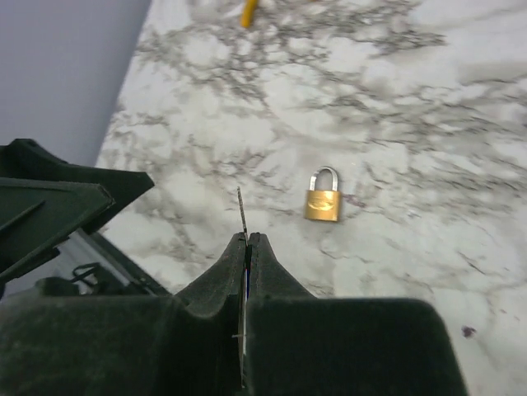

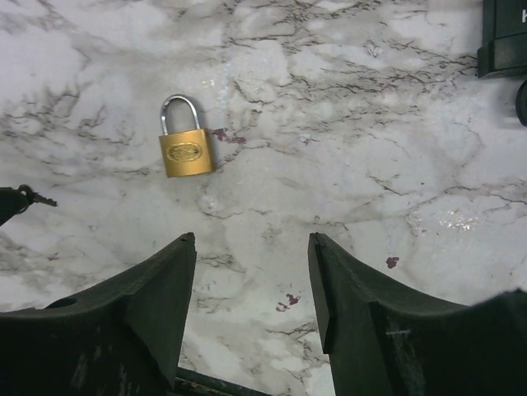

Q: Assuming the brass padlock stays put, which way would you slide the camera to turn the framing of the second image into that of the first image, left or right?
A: left
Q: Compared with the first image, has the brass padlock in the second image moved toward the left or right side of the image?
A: left
